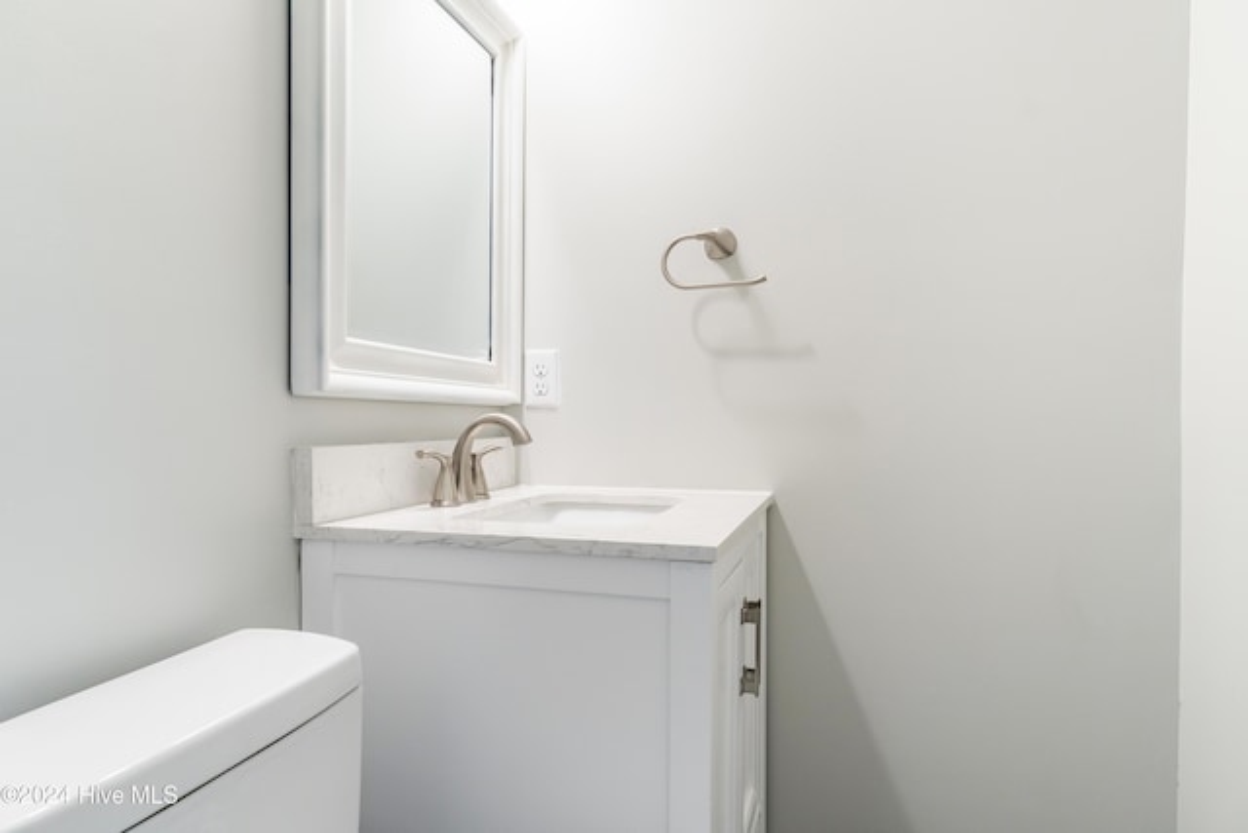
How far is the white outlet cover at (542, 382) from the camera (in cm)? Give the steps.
Edge pixels: (542, 348), (542, 408)
True size ≈ 13.6 cm
Size in pixels = 408 − 348 = 60 px
Focal length ≈ 660 px
Distance = focal length × true size ÷ size in pixels = 660 × 13.6 ÷ 60 = 149.6 cm
